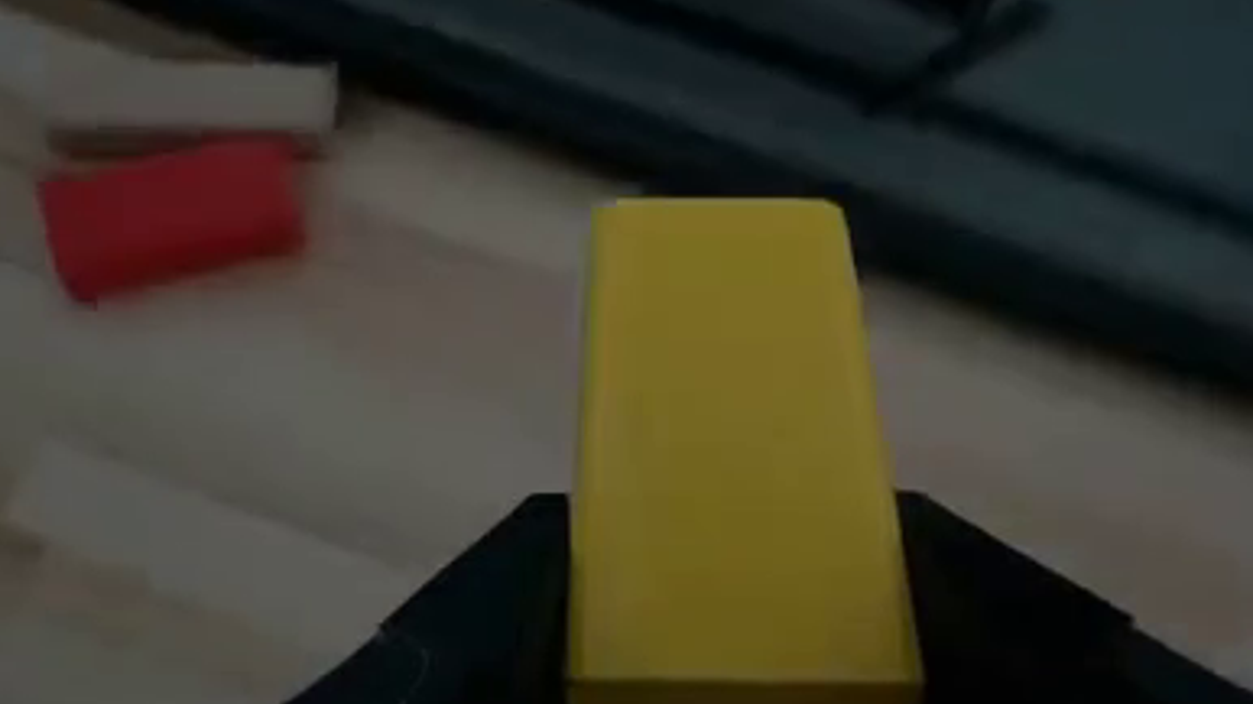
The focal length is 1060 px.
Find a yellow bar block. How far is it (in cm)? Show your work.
Position in the image: (738, 465)
Opposite edges: (572, 499), (894, 499)
Apparent span = 894 - 572 = 322 px
Real span ≈ 2.9 cm
Distance from the camera = focal length × real span / apparent span = 1060 × 2.9 / 322 = 9.5 cm
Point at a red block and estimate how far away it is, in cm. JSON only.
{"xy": [170, 215], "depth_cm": 27.6}
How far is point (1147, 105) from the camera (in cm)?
172.9
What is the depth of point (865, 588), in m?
0.09
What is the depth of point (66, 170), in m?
0.30
